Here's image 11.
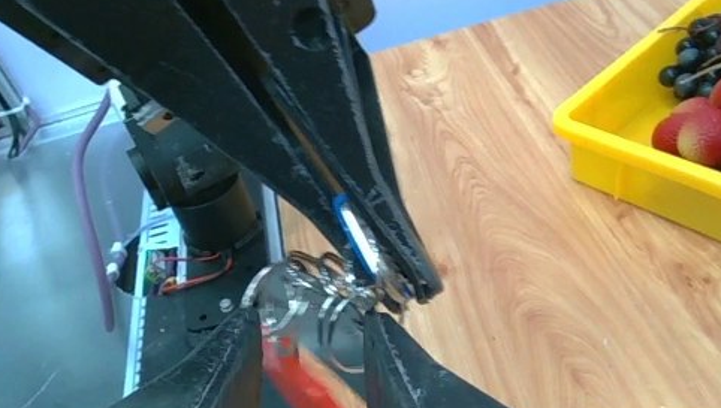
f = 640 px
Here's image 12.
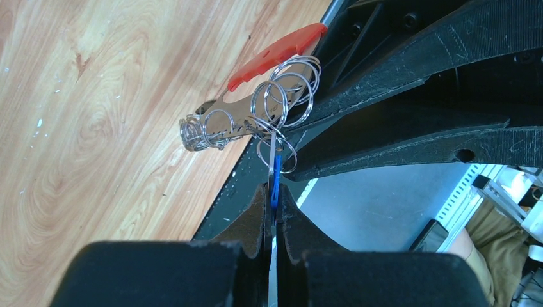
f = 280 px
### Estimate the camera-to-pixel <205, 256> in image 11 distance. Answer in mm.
529

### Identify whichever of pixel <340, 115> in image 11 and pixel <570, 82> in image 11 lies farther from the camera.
pixel <570, 82> in image 11

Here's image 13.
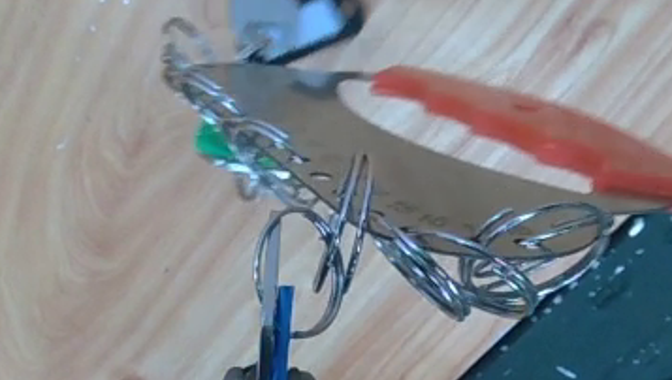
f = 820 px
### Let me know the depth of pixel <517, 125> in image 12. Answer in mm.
102

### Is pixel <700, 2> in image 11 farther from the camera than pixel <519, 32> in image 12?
yes

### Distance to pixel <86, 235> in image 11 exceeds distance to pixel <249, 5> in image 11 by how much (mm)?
466

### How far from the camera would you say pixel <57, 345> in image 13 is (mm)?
386

